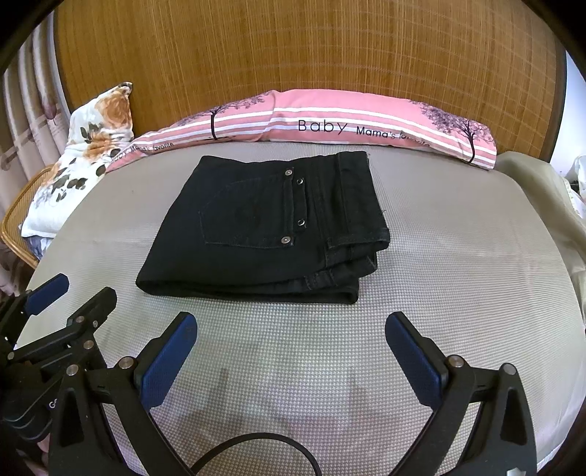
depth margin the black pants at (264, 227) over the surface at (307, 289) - 4.3 cm
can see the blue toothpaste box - No
